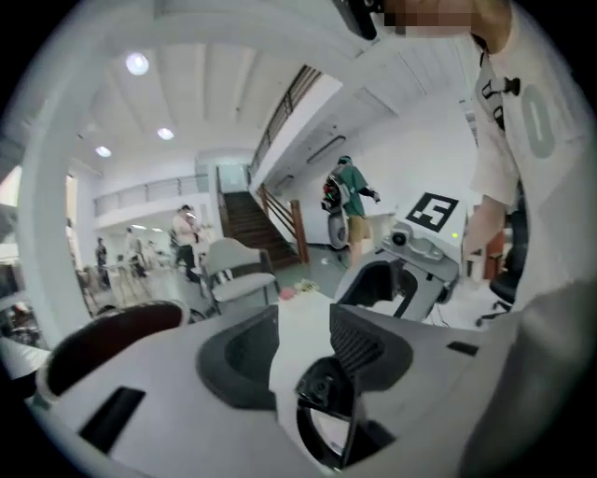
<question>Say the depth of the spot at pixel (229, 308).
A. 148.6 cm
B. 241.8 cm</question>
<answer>A.</answer>
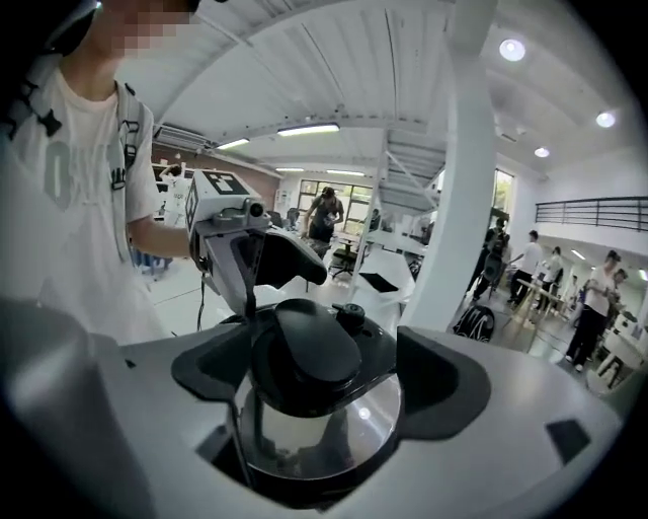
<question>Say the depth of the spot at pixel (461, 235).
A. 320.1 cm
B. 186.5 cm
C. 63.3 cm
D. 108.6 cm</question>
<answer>C.</answer>
